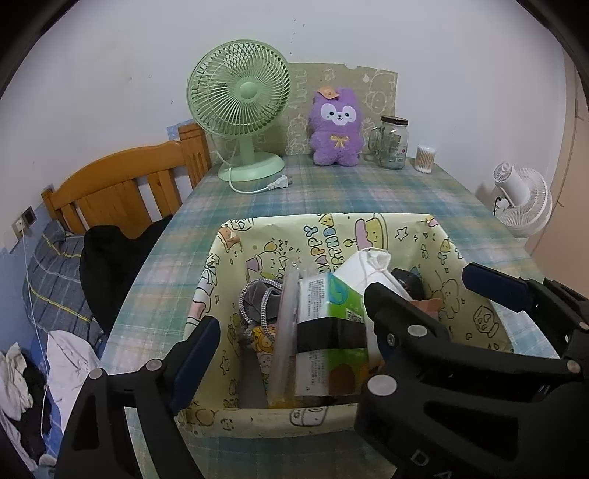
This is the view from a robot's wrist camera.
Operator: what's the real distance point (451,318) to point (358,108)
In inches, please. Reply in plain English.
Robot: Taking depth into account, point (451,318) and point (358,108) are 21.8 inches apart.
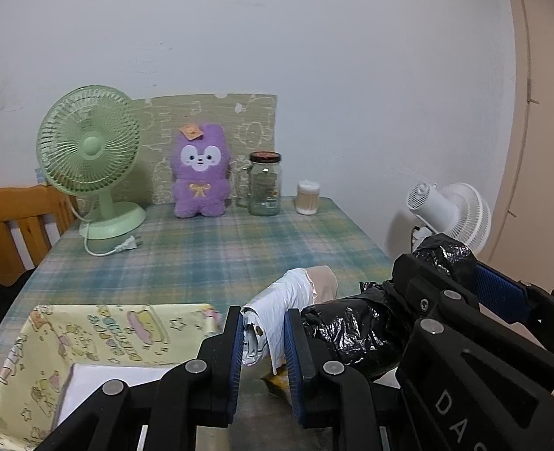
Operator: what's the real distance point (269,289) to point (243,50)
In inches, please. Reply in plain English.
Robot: Taking depth into account, point (269,289) and point (243,50) are 24.9 inches apart.
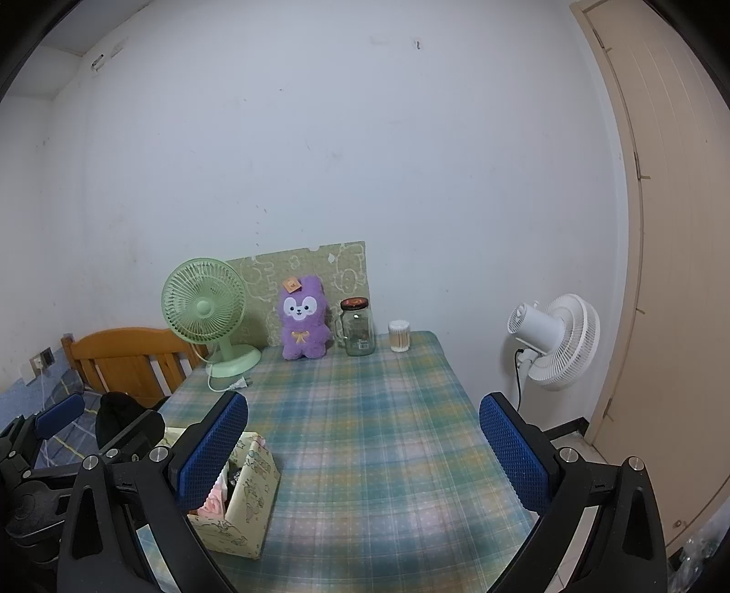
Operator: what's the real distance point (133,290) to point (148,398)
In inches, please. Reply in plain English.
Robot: Taking depth into account, point (133,290) and point (148,398) are 17.8 inches apart.
